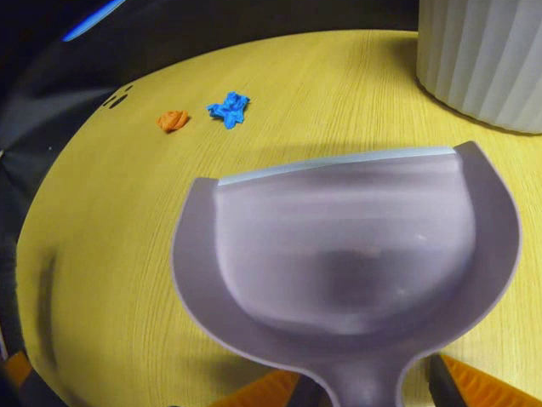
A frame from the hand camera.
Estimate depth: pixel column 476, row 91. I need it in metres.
around 0.162m

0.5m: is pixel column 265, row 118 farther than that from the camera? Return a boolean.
false

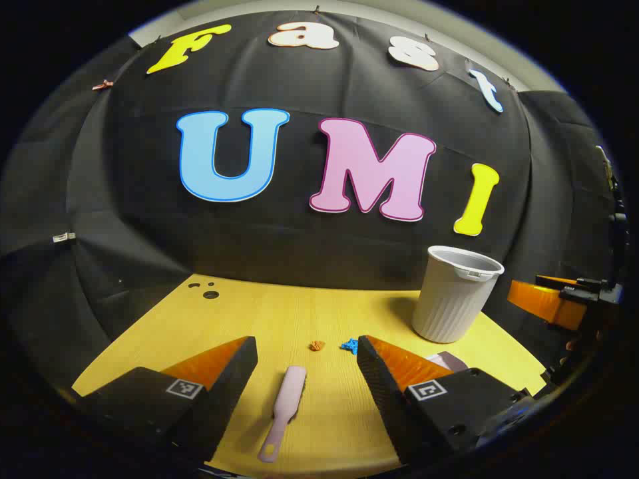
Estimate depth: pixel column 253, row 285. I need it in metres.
around 0.725m

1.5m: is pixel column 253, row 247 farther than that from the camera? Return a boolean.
false

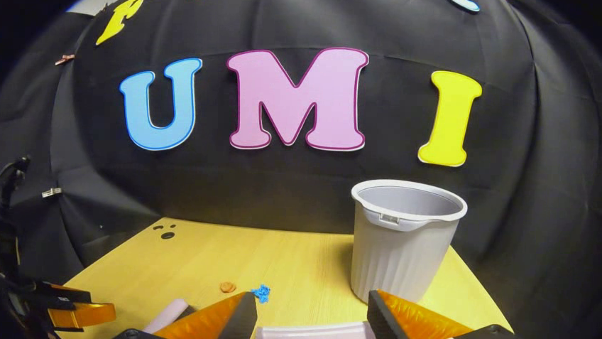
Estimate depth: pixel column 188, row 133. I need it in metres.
around 0.624m

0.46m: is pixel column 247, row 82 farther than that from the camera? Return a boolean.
true

